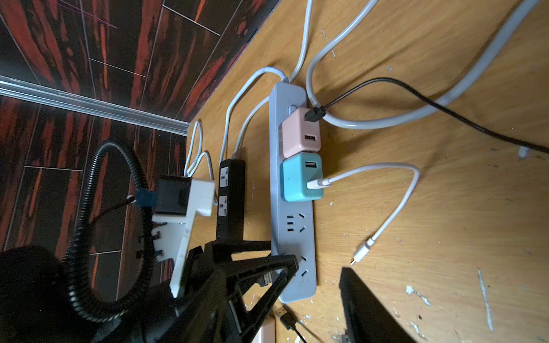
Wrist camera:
Prompt: Give me the depth of pixel 493,260.
Response: around 11.7cm

Prompt: Depth to pixel 501,88, please.
Response: around 12.1cm

Prompt: Which object, pixel 77,155 or pixel 312,183, has more distance to the camera?
Response: pixel 77,155

Prompt: Depth of pixel 372,99 from the viewer?
Response: around 18.5cm

Prompt: Is the camera more than 8cm away from pixel 451,65?
Response: yes

Prompt: Where along the depth axis is pixel 491,156, counting from the camera?
Response: around 12.1cm

Prompt: How far apart are pixel 77,155 and pixel 372,99 in real space, point to point?
Response: around 80.3cm

